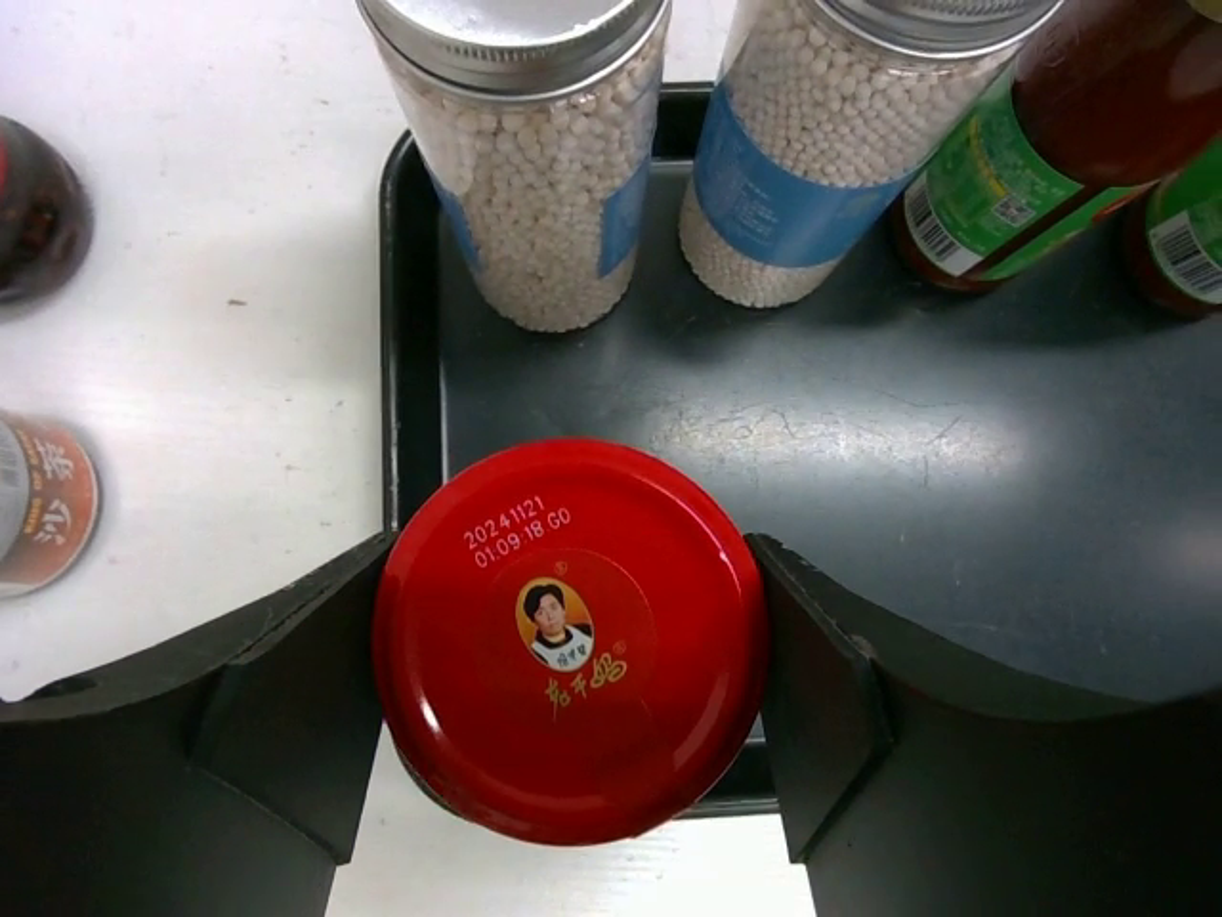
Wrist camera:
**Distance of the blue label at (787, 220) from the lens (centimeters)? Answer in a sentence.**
The blue label at (787, 220) has a depth from the camera of 20.1 centimeters.

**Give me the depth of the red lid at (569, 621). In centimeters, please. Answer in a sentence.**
The red lid at (569, 621) has a depth from the camera of 12.1 centimeters.

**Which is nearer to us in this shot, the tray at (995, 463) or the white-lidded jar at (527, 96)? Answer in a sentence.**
In the comparison between the tray at (995, 463) and the white-lidded jar at (527, 96), the closer to the camera is the white-lidded jar.

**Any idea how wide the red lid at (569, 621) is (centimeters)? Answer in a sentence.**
The breadth of the red lid at (569, 621) is about 6.4 centimeters.

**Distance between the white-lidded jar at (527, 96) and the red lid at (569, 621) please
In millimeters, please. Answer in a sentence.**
The Euclidean distance from the white-lidded jar at (527, 96) to the red lid at (569, 621) measures 92 millimeters.

